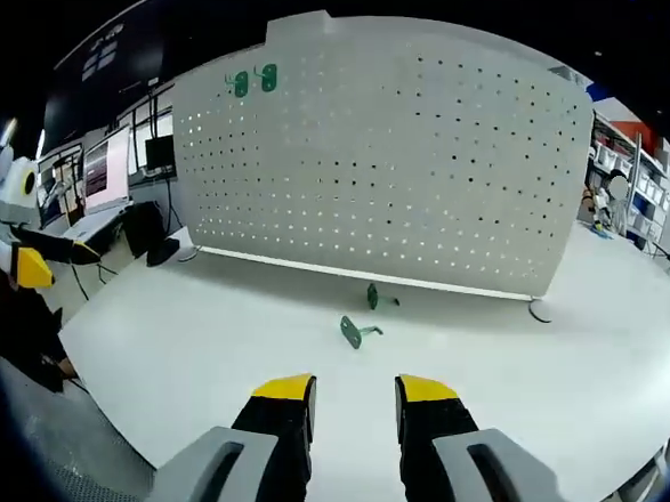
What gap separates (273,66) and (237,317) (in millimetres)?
362

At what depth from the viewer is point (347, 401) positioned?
0.20m

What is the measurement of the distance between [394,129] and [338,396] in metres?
0.31

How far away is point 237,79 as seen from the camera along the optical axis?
28.6 centimetres

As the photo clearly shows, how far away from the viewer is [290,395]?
8.0 cm

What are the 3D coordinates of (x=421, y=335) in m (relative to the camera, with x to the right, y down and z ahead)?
(0.107, 0.105, 0.273)

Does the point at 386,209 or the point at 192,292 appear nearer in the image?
the point at 386,209

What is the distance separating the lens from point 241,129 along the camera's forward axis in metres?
0.33

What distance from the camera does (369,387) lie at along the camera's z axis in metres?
0.21

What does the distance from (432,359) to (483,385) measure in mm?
69

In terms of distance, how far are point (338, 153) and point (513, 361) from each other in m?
0.35

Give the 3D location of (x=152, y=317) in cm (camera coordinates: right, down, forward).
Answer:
(-29.2, 9.9, 29.1)

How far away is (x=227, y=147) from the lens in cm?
34.8

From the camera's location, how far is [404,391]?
3.25 inches

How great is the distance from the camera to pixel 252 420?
0.06 meters

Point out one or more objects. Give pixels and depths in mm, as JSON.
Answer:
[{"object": "white table", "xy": [201, 348], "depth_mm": 252}, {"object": "upright pegboard", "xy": [430, 177], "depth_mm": 285}]

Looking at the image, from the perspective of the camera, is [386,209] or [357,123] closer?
[357,123]

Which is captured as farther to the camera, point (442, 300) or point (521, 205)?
point (442, 300)
